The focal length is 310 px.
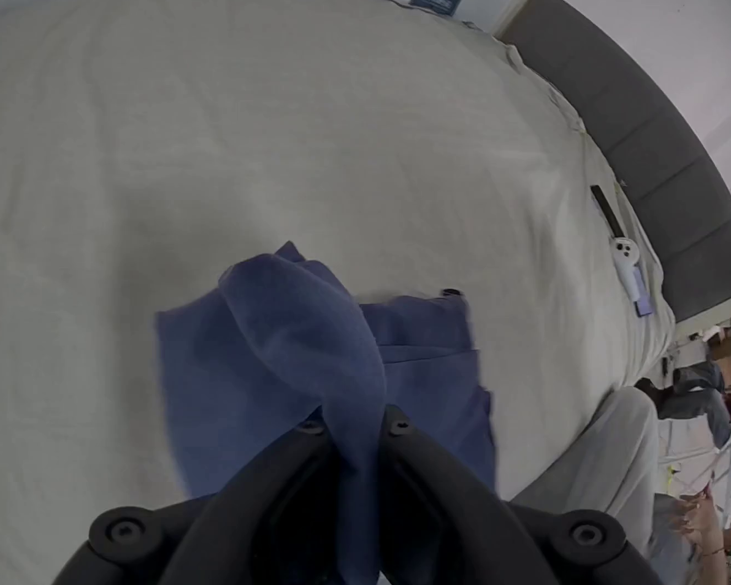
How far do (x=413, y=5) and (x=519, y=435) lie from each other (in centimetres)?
119.0

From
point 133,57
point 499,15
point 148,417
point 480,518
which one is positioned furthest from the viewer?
point 499,15

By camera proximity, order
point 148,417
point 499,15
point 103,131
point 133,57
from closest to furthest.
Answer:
point 148,417 < point 103,131 < point 133,57 < point 499,15

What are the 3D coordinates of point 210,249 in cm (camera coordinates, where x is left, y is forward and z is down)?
(12.9, 23.8, -3.4)

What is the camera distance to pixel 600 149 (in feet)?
2.10

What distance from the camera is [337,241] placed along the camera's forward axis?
289 mm

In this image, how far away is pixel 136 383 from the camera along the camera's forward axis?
0.599 ft

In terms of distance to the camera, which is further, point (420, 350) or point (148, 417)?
point (420, 350)

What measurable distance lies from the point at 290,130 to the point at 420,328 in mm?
254

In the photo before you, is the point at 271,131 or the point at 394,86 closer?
the point at 271,131

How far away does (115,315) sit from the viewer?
7.47 inches

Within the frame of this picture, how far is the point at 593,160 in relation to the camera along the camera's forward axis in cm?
61.0

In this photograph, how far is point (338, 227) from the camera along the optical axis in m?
0.29

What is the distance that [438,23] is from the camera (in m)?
0.68

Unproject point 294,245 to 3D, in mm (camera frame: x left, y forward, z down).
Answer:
(63, 271, -41)

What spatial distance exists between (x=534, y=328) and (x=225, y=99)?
468mm

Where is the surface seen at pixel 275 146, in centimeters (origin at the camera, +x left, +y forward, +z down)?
(9.5, 29.8, -15.4)

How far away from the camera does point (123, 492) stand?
0.493 ft

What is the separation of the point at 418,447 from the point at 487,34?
1261mm

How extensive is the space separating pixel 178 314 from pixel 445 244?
0.905 feet

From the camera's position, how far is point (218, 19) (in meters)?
0.35

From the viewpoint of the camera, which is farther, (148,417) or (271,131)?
(271,131)

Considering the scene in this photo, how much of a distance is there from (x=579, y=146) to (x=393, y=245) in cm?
67.6
